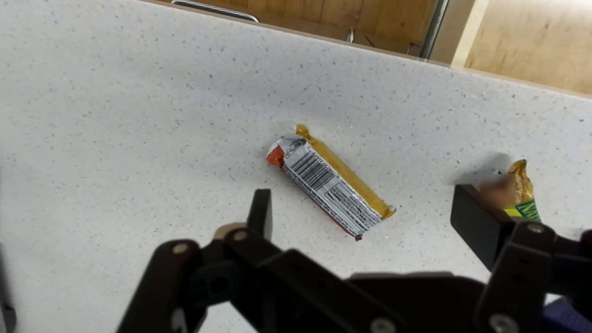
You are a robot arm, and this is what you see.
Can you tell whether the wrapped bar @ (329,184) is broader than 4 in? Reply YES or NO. NO
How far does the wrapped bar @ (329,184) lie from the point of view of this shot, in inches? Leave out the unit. 11.4
